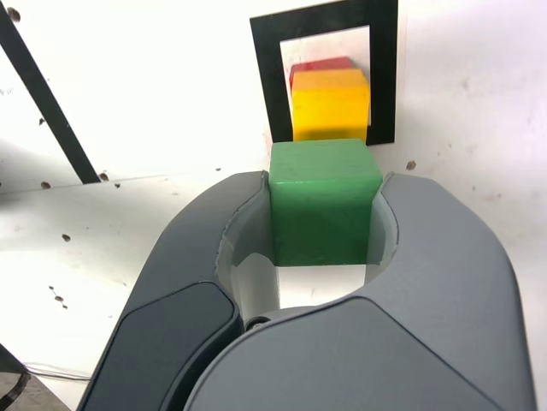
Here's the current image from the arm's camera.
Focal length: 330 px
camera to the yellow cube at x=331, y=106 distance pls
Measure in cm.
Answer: 17.0 centimetres
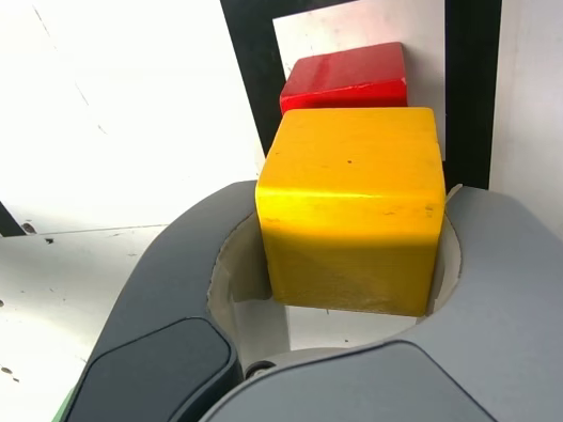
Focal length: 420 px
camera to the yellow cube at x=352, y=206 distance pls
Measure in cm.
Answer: 9.0 centimetres
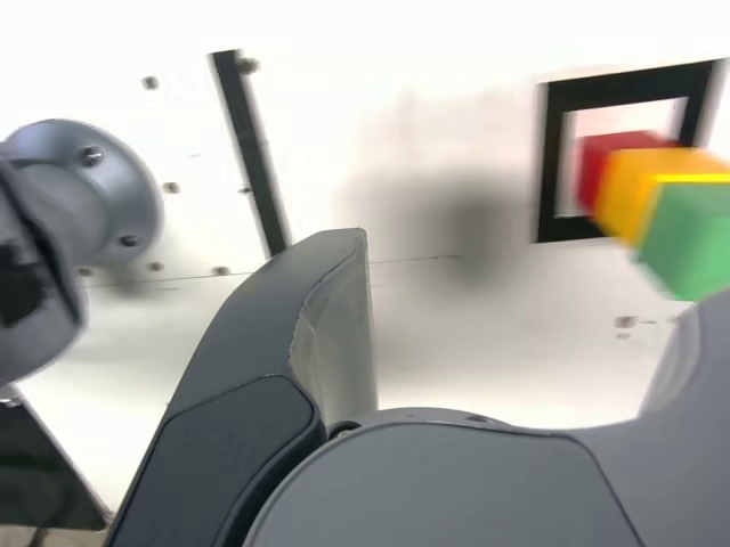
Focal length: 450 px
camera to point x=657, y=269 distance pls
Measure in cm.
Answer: 20.2 centimetres
